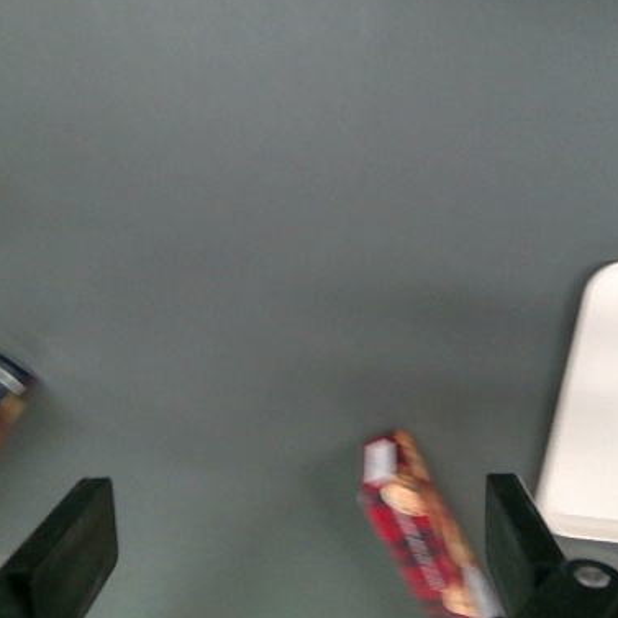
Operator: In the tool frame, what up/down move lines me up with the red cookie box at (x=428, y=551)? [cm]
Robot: 22.9 cm down.
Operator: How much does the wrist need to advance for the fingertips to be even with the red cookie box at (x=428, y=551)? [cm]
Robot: 31.8 cm.
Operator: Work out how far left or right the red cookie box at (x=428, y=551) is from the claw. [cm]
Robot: 8.4 cm right.
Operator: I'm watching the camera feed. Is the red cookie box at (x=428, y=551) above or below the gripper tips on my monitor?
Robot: Below.
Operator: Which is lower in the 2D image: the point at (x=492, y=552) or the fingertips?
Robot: The point at (x=492, y=552).
